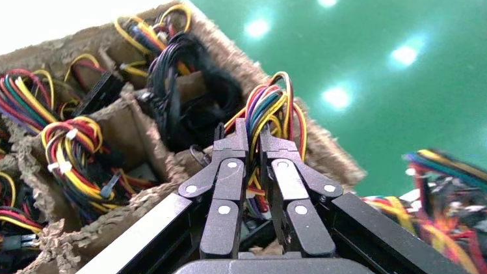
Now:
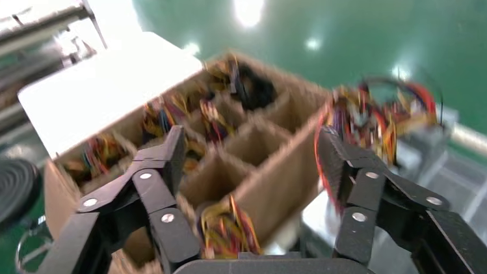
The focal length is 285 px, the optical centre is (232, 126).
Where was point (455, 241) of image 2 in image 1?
on the gripper
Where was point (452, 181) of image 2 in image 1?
out of view
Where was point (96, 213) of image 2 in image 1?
on the gripper
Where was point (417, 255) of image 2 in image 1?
on the gripper
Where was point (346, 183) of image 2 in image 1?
on the gripper
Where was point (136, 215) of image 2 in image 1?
on the gripper
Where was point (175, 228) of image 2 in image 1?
on the gripper
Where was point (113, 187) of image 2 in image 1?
on the gripper
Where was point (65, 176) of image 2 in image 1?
out of view
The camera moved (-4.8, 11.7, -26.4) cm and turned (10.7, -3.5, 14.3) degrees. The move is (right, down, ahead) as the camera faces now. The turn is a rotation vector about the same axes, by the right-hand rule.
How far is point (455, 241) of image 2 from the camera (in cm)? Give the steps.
In image 1: it moves with the camera, so can't triangulate
Depth ≈ 7.8 cm
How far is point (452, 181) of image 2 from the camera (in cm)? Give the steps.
In image 1: out of view, so can't triangulate
Depth ≈ 50.5 cm
